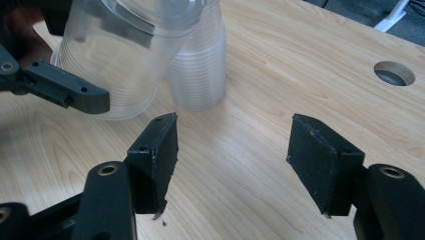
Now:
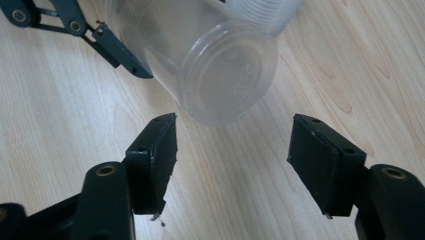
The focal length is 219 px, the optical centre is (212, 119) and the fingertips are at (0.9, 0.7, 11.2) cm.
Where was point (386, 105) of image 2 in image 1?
[338, 118]
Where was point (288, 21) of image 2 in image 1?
[226, 88]
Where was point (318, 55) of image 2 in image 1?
[261, 103]
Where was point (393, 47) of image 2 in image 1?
[316, 76]
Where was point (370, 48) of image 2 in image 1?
[299, 83]
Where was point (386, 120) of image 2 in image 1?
[346, 129]
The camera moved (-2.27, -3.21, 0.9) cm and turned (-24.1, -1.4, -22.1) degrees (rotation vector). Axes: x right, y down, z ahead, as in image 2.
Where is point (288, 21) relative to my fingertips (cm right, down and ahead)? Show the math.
Same point in image 1: (226, 88)
Lens distortion: small
Corrected for the turn = (226, 88) rotated by (24.1, 1.4, 22.1) degrees = (266, -5)
Shift in y = -5 - 21 = -26 px
Pixels from centre = -5 - 119 = -124 px
Depth = (focal length · move down - pixels from centre · move ahead) / shift = (219 · (-3.21) - (-124) · 0.9) / (-26) = (-702.99 - (-111.6)) / (-26) = -591.39 / (-26) = 22.7 cm
Right of the camera ≈ 8.0 cm
Down from the camera ≈ -10.3 cm
Offset = (right, down, depth) - fingertips = (8.0, -10.3, 22.7) - (0.9, 0.7, 11.2) = (7.1, -11.0, 11.5) cm
Would the fingertips close on that exact spot? no
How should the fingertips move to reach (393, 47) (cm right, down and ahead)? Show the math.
Same point in image 1: (316, 76)
Lens distortion: small
Corrected for the turn = (316, 76) rotated by (24.1, 1.4, 22.1) degrees = (368, 22)
Shift in x = 368 - 393 = -25 px
Pixels from centre = 368 - 212 = 156 px
Depth = (focal length · move right - pixels from centre · move ahead) / shift = (219 · (-2.27) - 156 · 0.9) / (-25) = (-497.13 - 140.4) / (-25) = -637.53 / (-25) = 25.5 cm
Right of the camera ≈ 21.4 cm
Down from the camera ≈ -8.5 cm
Offset = (right, down, depth) - fingertips = (21.4, -8.5, 25.5) - (0.9, 0.7, 11.2) = (20.5, -9.2, 14.3) cm
Would the fingertips close on that exact spot? no
